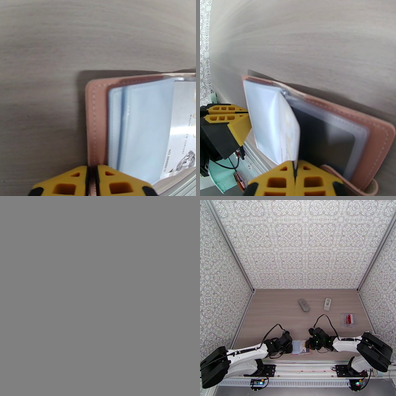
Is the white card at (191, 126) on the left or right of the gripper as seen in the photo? Right.
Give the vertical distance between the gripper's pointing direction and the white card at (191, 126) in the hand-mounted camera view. 1.5 cm up.
